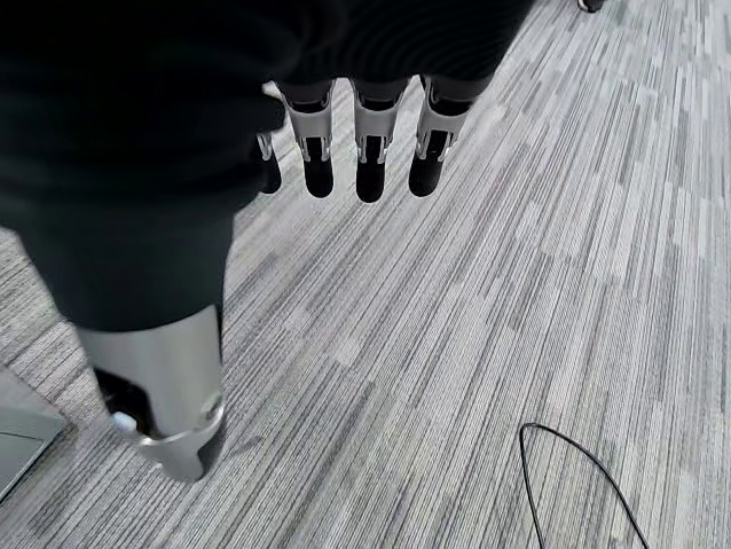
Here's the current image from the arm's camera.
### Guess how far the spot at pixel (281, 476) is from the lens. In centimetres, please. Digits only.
49.7

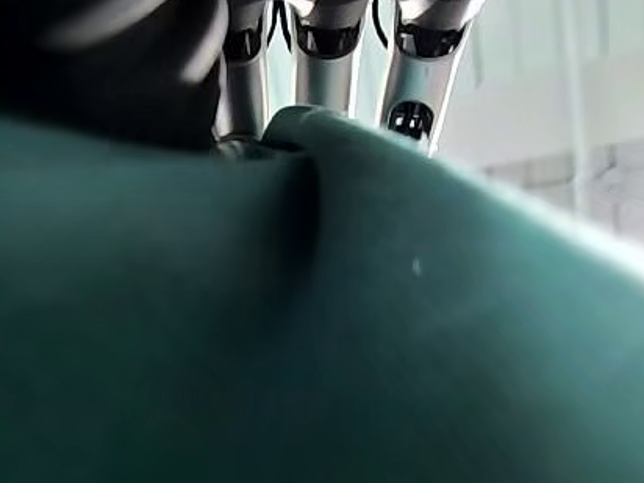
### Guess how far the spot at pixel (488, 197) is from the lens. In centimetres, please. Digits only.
7.5

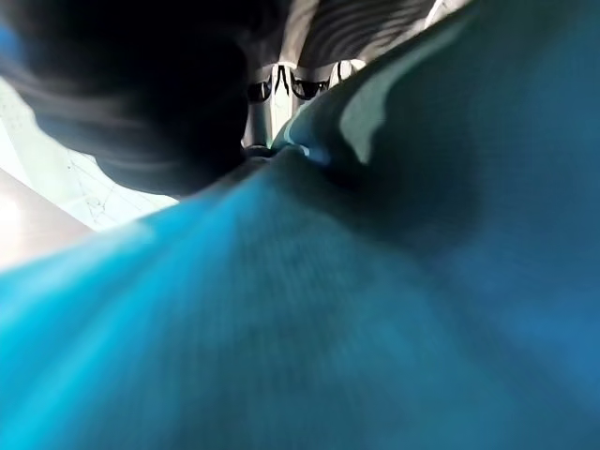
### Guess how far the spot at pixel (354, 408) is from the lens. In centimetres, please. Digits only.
3.6

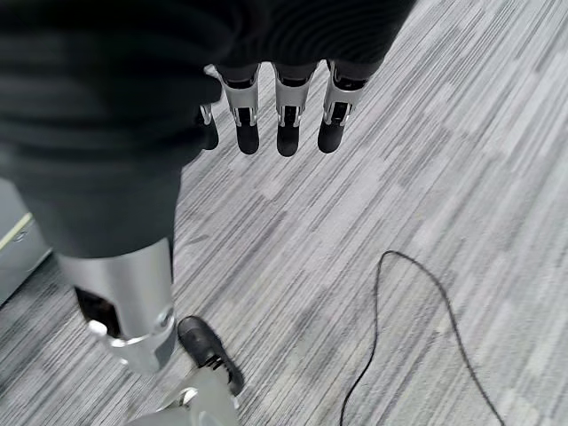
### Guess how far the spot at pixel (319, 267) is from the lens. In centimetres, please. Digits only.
63.2

